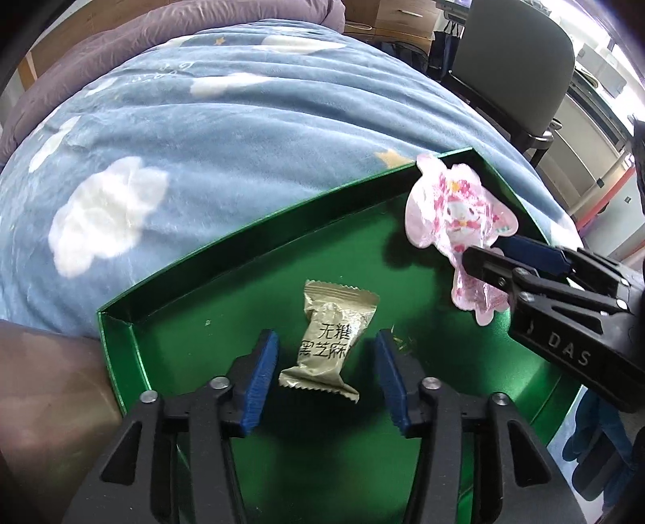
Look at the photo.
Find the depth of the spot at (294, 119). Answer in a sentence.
In this image, the depth of the spot at (294, 119) is roughly 195 mm.

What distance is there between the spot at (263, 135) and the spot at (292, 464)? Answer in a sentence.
Between the spot at (263, 135) and the spot at (292, 464), the distance is 237 mm.

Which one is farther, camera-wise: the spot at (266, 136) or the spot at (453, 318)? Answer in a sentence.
As for the spot at (266, 136) and the spot at (453, 318), the farther away is the spot at (266, 136).

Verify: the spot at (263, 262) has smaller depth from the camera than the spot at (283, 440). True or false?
False

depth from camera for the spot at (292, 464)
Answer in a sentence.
The spot at (292, 464) lies at roughly 107 mm from the camera.

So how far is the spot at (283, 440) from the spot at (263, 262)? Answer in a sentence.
A straight line from the spot at (283, 440) to the spot at (263, 262) would be 105 mm long.

